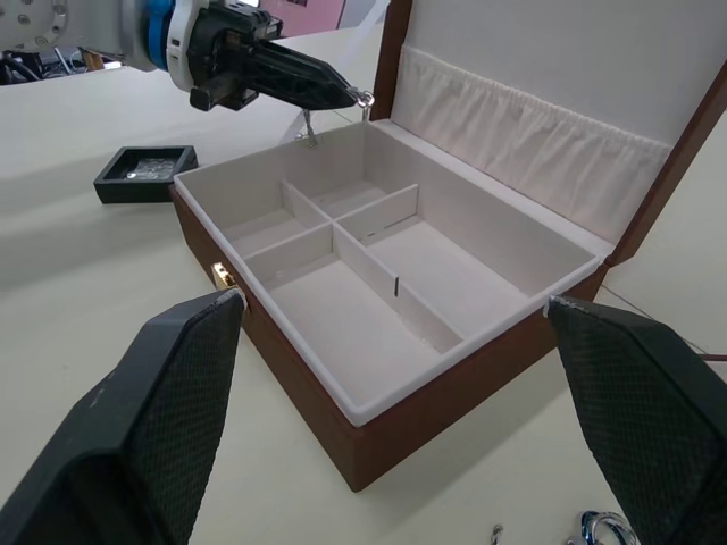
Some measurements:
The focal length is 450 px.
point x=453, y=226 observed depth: 318 mm.
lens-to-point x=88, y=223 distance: 356 mm.
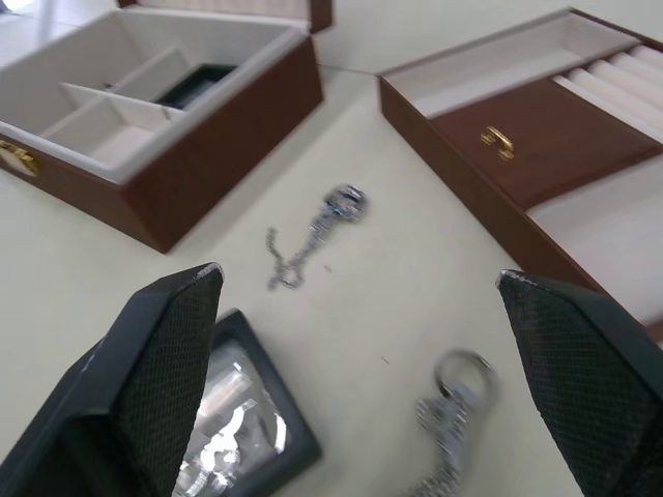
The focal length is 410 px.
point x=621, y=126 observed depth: 195 mm.
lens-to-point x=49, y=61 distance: 332 mm.
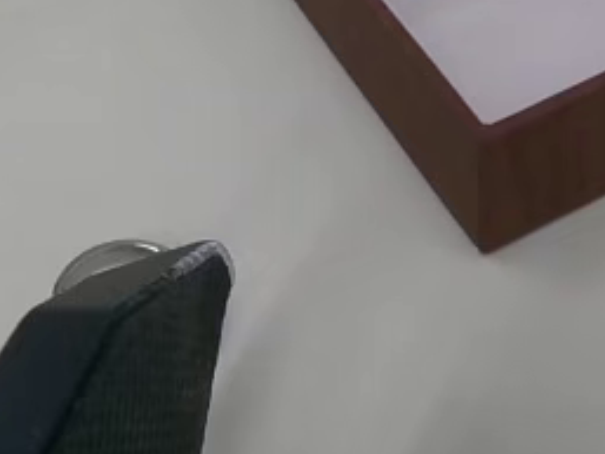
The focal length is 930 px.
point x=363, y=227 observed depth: 153 mm.
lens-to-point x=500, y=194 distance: 134 mm.
